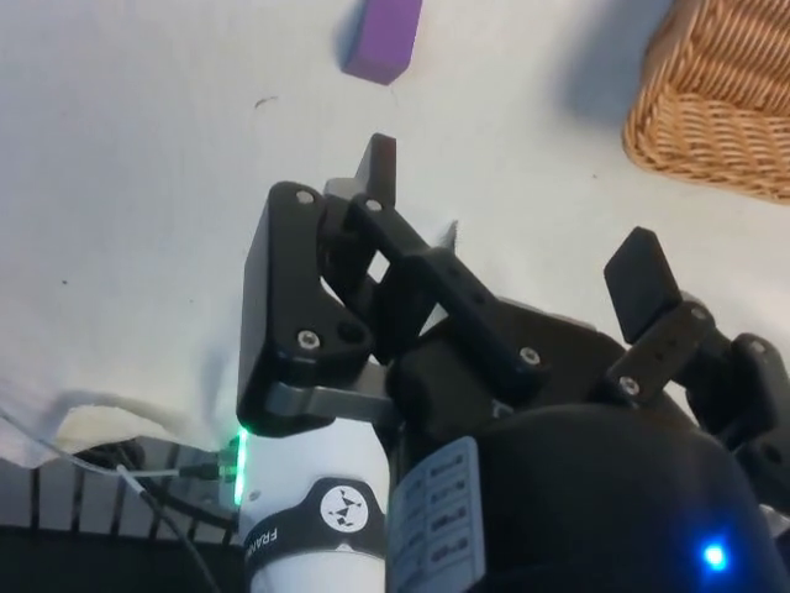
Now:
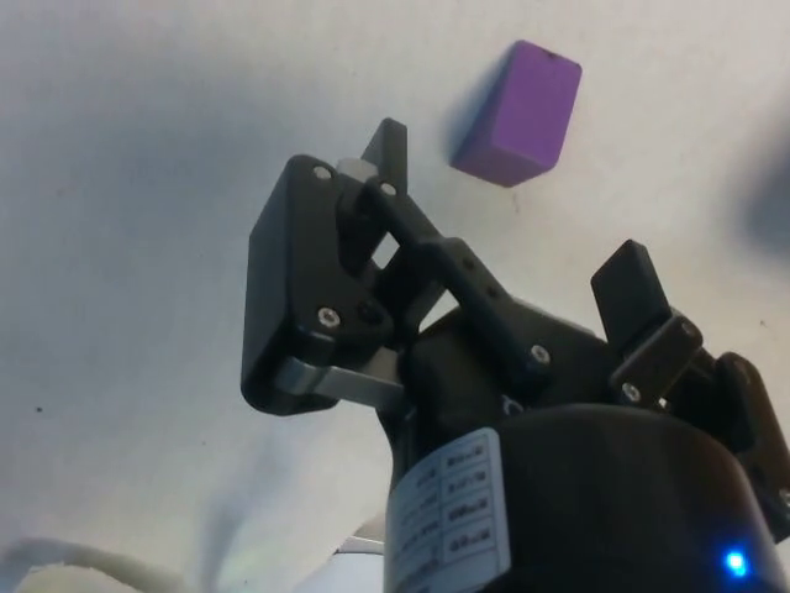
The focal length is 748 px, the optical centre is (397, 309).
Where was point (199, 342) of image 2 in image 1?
[176, 220]
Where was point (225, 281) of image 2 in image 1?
[189, 170]
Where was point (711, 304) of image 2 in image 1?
[552, 164]
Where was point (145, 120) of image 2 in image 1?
[117, 52]
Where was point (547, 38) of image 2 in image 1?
out of view
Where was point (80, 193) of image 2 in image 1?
[77, 110]
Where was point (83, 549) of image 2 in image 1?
[108, 394]
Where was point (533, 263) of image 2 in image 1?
[416, 142]
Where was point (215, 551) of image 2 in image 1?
[209, 388]
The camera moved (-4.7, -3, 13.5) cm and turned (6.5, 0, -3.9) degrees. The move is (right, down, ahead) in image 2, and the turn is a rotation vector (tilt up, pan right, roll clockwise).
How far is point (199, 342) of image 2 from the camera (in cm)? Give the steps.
In image 1: (176, 220)
Lens distortion: small
With the camera's turn undone = (176, 220) rotated by (-6.5, 0, 3.9) degrees = (181, 291)
Disparity in y = 291 - 342 = -51 px
Pixels from centre = 291 - 309 = -18 px
Depth = (focal length × move down - pixels from centre × move ahead) / disparity = (748 × (-3) - (-18) × 13.5) / (-51) = (-2244 - (-243)) / (-51) = -2001 / (-51) = 39.2 cm
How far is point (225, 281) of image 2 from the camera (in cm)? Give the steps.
In image 1: (189, 170)
Lens distortion: small
With the camera's turn undone = (189, 170) rotated by (-6.5, 0, 3.9) degrees = (199, 243)
Disparity in y = 243 - 281 = -38 px
Pixels from centre = 243 - 309 = -66 px
Depth = (focal length × move down - pixels from centre × move ahead) / disparity = (748 × (-3) - (-66) × 13.5) / (-38) = (-2244 - (-891)) / (-38) = -1353 / (-38) = 35.6 cm
